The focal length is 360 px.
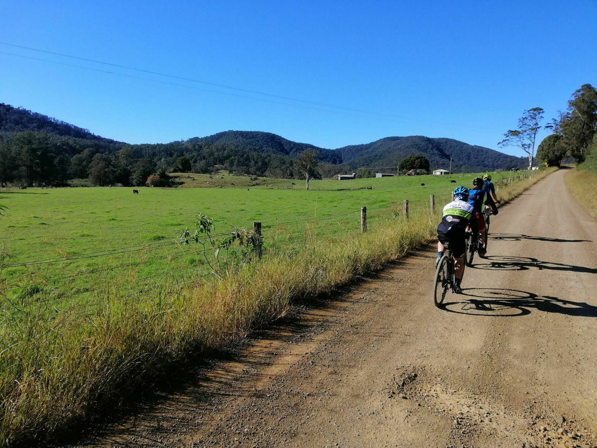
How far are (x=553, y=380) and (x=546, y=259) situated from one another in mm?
6260

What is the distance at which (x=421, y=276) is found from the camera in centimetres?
743

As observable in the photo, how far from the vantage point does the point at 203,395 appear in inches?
133

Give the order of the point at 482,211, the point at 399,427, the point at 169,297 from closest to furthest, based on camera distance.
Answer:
the point at 399,427
the point at 169,297
the point at 482,211

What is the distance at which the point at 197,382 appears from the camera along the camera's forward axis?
3598 mm

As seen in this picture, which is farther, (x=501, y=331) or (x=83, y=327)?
(x=501, y=331)

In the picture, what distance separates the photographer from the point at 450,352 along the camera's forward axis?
13.8ft

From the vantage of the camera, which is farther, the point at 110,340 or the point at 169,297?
the point at 169,297

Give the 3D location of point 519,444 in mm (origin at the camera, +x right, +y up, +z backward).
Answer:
(1706, -1700, -2748)

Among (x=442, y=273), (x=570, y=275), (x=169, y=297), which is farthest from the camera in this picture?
(x=570, y=275)

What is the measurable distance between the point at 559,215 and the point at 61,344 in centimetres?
1990

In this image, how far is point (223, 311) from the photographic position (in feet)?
15.2

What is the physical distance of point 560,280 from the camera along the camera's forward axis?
7.03 meters

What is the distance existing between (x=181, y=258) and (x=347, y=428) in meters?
10.0

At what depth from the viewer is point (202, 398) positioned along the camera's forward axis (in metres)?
3.33

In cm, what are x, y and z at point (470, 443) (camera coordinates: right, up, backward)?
(133, -170, -275)

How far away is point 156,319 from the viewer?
3.93 m

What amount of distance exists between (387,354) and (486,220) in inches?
295

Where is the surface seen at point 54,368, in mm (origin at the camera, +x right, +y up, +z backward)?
(-2065, -1219, -3008)

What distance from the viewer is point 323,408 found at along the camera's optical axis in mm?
3174

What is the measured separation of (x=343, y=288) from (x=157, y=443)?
4.41 meters

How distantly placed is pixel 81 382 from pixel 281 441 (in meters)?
1.78

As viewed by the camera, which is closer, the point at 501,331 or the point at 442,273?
the point at 501,331
